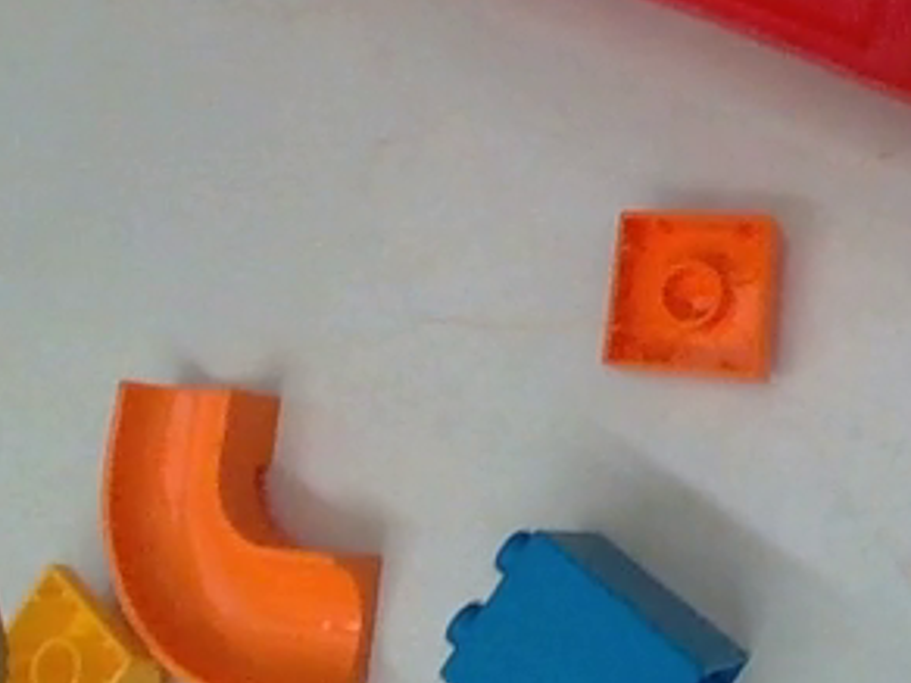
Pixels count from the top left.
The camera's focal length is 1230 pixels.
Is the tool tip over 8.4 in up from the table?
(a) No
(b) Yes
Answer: a
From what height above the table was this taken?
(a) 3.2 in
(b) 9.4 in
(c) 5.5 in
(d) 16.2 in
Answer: b
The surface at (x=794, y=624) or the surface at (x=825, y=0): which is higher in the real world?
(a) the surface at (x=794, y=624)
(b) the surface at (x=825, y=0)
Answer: b
